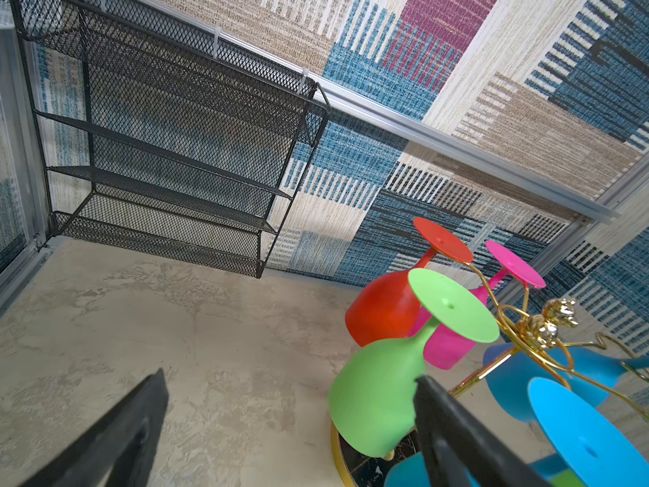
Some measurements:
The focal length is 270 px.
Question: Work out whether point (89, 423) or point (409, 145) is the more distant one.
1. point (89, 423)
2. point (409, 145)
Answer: 2. point (409, 145)

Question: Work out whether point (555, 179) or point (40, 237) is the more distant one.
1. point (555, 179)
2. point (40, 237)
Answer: 1. point (555, 179)

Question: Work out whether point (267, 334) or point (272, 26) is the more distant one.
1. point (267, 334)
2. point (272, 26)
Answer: 1. point (267, 334)

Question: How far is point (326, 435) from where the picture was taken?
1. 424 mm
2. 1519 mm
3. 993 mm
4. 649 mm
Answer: 1. 424 mm

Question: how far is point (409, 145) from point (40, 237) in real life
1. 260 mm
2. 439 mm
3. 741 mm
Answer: 3. 741 mm

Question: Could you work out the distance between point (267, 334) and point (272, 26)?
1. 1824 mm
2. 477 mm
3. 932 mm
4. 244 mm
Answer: 2. 477 mm

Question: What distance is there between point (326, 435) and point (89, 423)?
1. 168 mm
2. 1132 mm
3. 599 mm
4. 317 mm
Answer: 4. 317 mm

